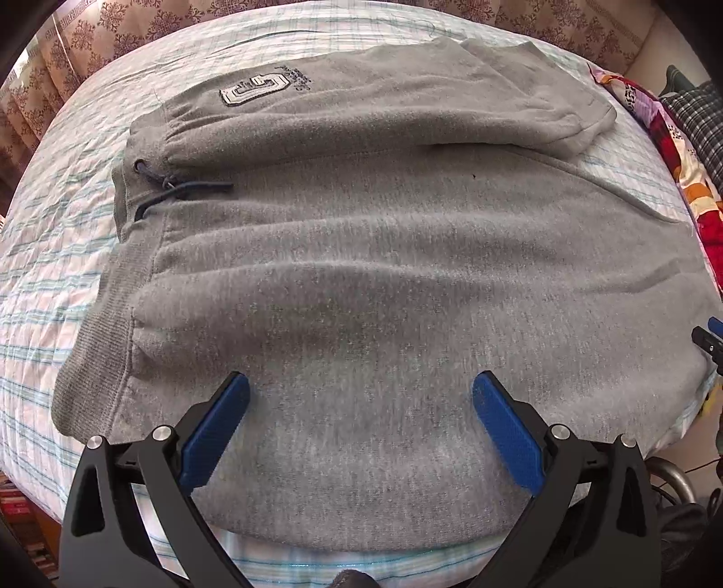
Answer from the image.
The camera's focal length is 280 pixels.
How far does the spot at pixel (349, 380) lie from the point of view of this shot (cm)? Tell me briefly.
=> Roughly 10.9 cm from the viewpoint.
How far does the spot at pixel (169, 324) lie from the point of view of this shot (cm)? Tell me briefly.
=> Roughly 10.4 cm from the viewpoint.
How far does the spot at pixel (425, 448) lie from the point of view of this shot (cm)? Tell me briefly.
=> Roughly 9.6 cm from the viewpoint.
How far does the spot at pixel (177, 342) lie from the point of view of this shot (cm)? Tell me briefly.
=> Roughly 10.3 cm from the viewpoint.
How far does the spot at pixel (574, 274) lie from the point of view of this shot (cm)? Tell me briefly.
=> Roughly 14.9 cm from the viewpoint.
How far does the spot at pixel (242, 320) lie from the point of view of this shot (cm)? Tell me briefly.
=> Roughly 10.9 cm from the viewpoint.
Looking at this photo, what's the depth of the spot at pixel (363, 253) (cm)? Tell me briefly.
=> I'd say 12.7 cm.
